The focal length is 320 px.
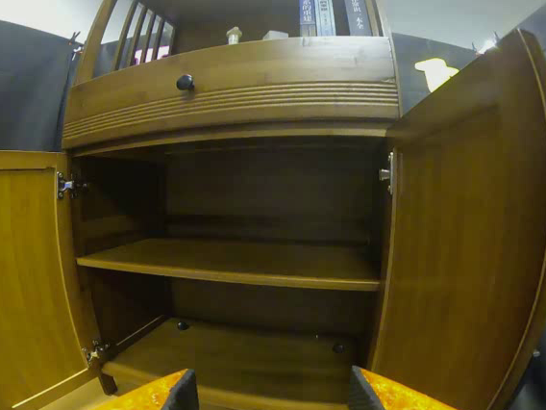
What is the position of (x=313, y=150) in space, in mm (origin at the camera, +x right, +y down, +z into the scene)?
(91, -139, 676)

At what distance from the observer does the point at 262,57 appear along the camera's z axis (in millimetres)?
371

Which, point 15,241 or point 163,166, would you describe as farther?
point 163,166

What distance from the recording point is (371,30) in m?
0.450

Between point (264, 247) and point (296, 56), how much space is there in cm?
39.4

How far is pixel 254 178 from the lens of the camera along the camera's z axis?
708 millimetres

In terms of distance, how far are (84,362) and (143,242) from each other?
0.325 metres

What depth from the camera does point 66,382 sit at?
0.368 m

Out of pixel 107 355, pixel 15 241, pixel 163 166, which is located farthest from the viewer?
pixel 163 166

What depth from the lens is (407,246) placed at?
280mm

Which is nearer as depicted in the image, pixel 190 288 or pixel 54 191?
pixel 54 191

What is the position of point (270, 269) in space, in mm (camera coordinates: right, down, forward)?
(-3, 103, 429)

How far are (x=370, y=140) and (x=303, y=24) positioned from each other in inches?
12.48

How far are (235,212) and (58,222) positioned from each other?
15.82 inches

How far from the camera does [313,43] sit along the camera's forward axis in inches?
14.07

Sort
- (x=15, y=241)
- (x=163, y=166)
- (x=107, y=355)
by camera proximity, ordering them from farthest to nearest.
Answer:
1. (x=163, y=166)
2. (x=107, y=355)
3. (x=15, y=241)

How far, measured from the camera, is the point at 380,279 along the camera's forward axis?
35.2cm

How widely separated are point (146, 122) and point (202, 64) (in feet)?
0.403

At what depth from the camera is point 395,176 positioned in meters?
0.315

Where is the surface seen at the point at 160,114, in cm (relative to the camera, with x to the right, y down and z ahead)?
(-15.9, -15.2, 40.4)

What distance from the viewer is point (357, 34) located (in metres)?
0.460

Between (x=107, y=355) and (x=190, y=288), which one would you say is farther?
(x=190, y=288)

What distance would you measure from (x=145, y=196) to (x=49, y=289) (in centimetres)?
34.2
